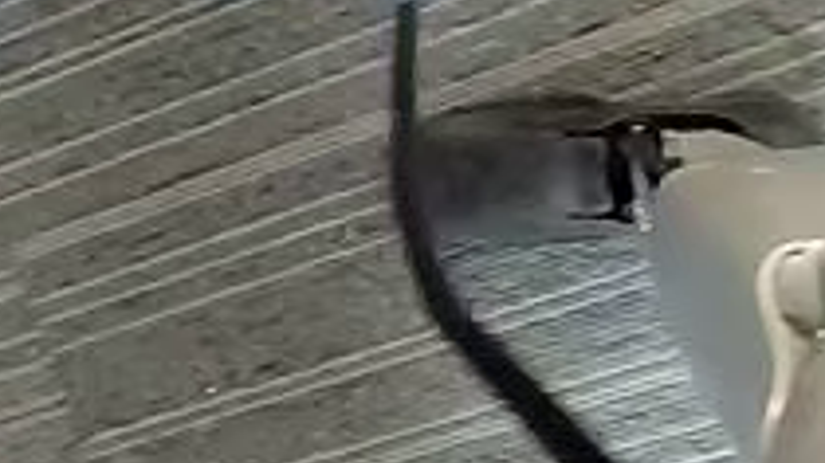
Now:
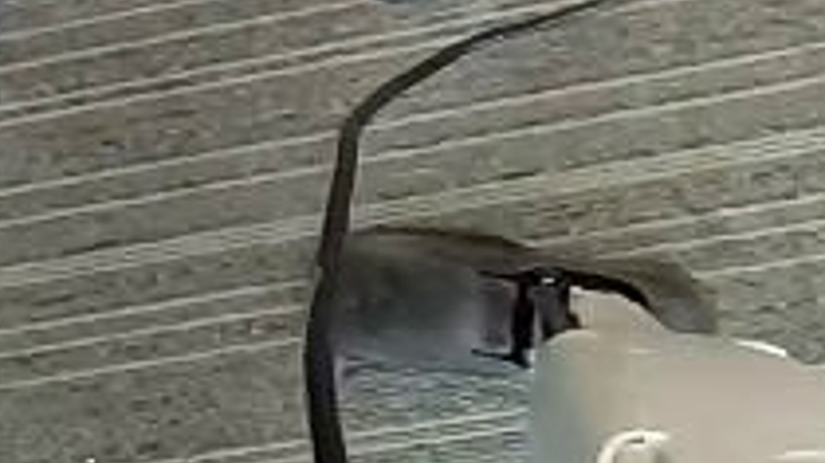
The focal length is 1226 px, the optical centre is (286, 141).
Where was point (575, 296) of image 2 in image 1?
[670, 140]
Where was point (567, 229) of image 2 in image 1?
[650, 75]
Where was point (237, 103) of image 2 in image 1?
[290, 10]
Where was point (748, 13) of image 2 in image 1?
out of view
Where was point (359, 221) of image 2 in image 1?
[432, 108]
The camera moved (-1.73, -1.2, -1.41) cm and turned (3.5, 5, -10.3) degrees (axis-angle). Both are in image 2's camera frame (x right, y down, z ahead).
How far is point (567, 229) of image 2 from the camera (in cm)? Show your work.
Same point in image 1: (650, 75)
Lens distortion: small
Without the rotation = (650, 75) rotated by (-3.5, -5, 10.3) degrees = (536, 205)
Parallax in x = 536 - 567 = -31 px
Pixels from centre = 536 - 286 = 250 px
Depth = (focal length · move right - pixels from centre · move ahead) / parallax = (1226 · (-1.73) - 250 · (-1.41)) / (-31) = (-2120.98 - (-352.5)) / (-31) = -1768.48 / (-31) = 57.0 cm
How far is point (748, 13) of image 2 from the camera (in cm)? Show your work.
Same point in image 1: out of view, so can't triangulate
Depth ≈ 56.3 cm
